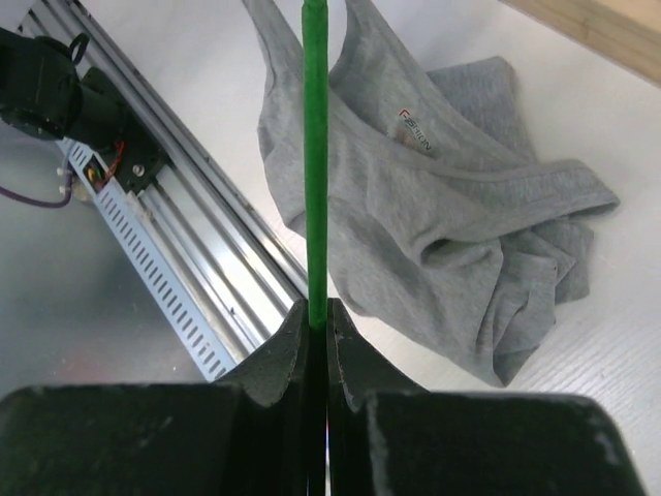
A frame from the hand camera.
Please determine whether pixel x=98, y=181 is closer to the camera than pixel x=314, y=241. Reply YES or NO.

NO

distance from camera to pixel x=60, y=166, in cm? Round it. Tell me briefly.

55 cm from the camera.

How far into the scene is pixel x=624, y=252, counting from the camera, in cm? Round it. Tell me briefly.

Roughly 28 cm.

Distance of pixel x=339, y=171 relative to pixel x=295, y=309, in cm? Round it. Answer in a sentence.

They're about 19 cm apart.

